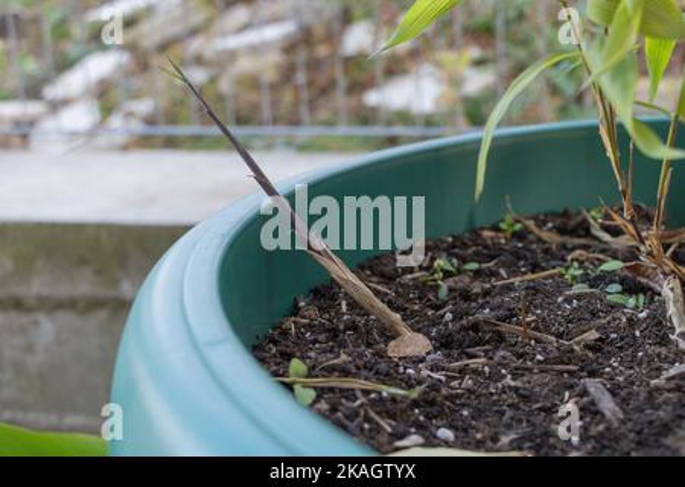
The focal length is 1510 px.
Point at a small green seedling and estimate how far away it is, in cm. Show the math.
Location: (446, 271)
Endpoints: (425, 282), (477, 262)
Span in the image = √((477 − 425)² + (282 − 262)²) = 56 px
Real span ≈ 3.8 cm
Depth = focal length × real span ÷ span in the image = 1510 × 3.8 ÷ 56 = 102.5 cm
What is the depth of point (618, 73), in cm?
72.0
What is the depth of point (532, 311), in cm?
96.7
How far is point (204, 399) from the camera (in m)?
0.677
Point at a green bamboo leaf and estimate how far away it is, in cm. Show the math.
Location: (507, 104)
Endpoints: (475, 195), (554, 54)
Span in the image = √((554 − 475)² + (195 − 54)²) = 162 px
Real span ≈ 9.0 cm
Depth = focal length × real span ÷ span in the image = 1510 × 9.0 ÷ 162 = 83.9 cm
